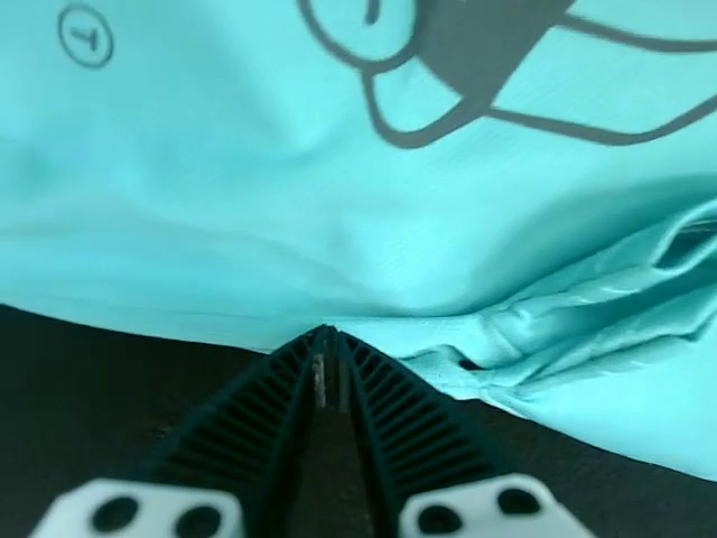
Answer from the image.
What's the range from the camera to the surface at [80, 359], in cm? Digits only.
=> 17.4
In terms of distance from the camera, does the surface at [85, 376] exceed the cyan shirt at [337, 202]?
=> Yes
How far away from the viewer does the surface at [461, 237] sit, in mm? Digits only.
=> 137
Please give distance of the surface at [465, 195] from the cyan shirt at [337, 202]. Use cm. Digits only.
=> 3.3
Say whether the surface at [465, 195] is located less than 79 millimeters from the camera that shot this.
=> No
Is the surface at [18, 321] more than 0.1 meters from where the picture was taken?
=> Yes
